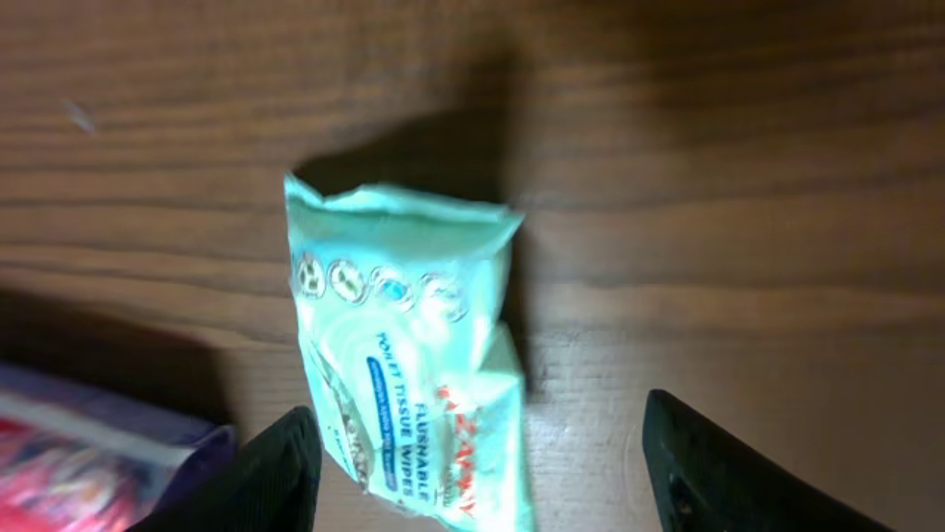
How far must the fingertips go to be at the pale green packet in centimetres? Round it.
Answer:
About 5 cm
